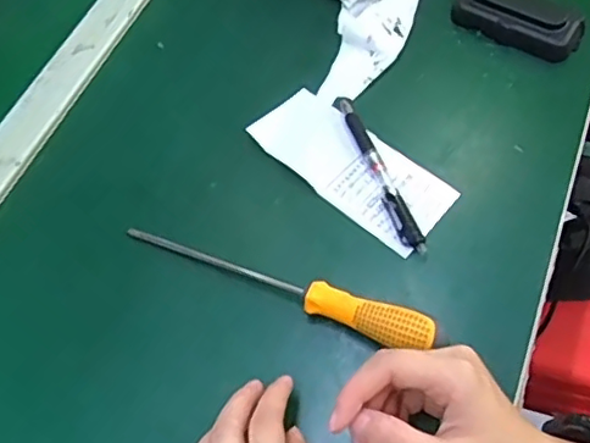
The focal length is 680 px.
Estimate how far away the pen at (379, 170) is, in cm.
51.4
